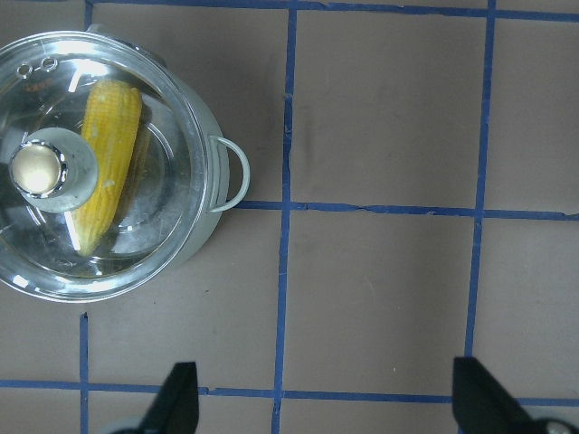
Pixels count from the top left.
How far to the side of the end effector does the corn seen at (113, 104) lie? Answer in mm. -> Left by 187 millimeters
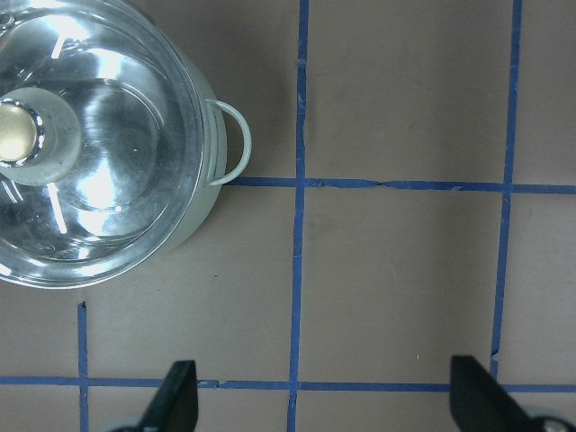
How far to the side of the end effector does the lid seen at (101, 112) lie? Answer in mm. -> Left by 183 millimeters
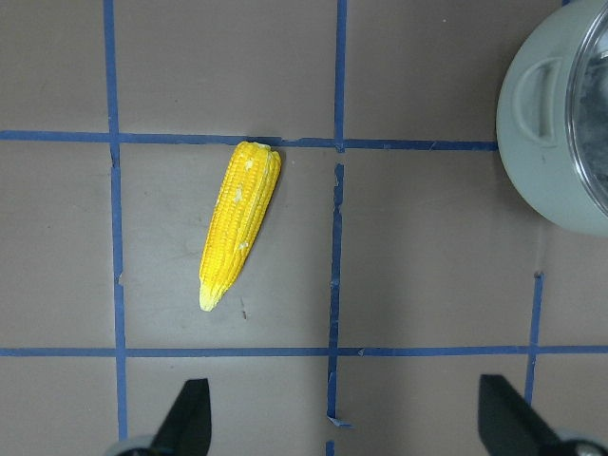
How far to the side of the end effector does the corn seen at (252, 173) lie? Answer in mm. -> Left by 67 millimeters
